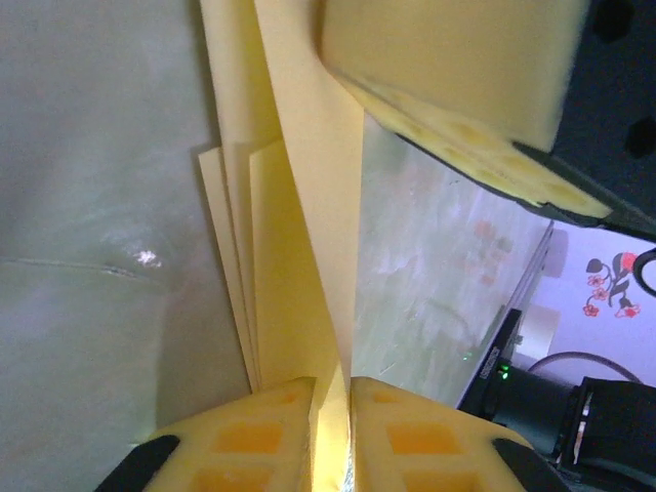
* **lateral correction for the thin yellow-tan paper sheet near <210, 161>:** Left.
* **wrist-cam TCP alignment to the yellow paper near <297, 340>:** 0.7 cm left and 1.4 cm up.
